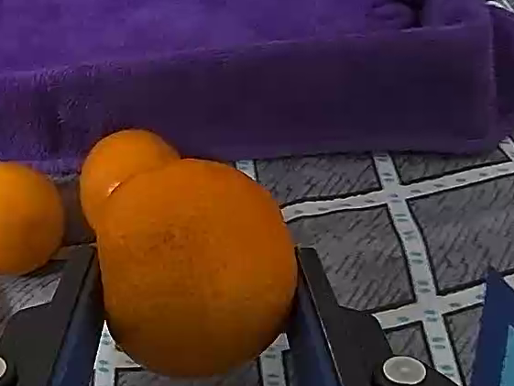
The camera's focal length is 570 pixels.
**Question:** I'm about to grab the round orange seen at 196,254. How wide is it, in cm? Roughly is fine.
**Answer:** 3 centimeters.

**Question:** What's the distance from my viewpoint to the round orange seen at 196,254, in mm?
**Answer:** 94 millimeters.

